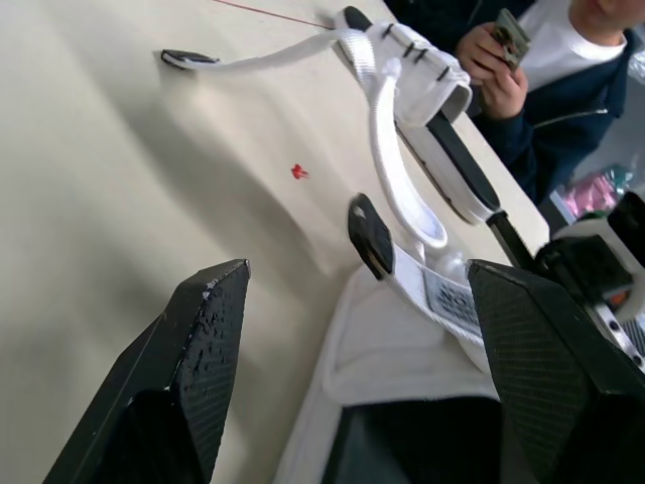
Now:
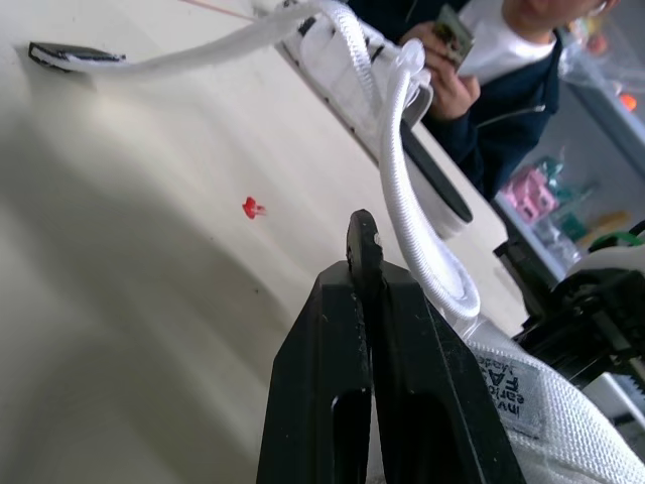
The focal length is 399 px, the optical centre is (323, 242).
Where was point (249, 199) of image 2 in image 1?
[296, 165]
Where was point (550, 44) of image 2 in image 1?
[620, 46]
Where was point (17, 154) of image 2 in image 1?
[153, 121]
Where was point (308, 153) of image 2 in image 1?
[350, 138]
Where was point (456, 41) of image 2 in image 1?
[512, 44]
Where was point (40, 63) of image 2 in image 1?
[167, 63]
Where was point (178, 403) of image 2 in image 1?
hidden
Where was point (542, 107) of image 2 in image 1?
[604, 110]
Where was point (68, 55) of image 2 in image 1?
[184, 58]
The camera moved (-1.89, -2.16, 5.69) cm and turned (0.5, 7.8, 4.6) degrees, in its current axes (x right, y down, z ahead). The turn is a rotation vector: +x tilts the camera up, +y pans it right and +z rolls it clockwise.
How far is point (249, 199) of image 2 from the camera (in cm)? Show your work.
Same point in image 1: (296, 165)
Lens distortion: small
With the camera's turn undone = (296, 165) rotated by (-0.5, -7.8, -4.6) degrees = (235, 172)
Disparity in y = 172 − 199 = -27 px
Pixels from centre = 172 − 242 = -70 px
Depth = (focal length × move down − pixels from centre × move ahead) / disparity = (399 × (-2.16) − (-70) × 5.69) / (-27) = (-861.84 − (-398.3)) / (-27) = -463.54 / (-27) = 17.2 cm
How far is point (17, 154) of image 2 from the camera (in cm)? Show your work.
Same point in image 1: (153, 121)
Lens distortion: small
With the camera's turn undone = (153, 121) rotated by (-0.5, -7.8, -4.6) degrees = (75, 133)
Disparity in x = 75 − 17 = 58 px
Pixels from centre = 75 − 323 = -248 px
Depth = (focal length × move right − pixels from centre × move ahead) / disparity = (399 × (-1.89) − (-248) × 5.69) / 58 = (-754.11 − (-1411.12)) / 58 = 657.01 / 58 = 11.3 cm
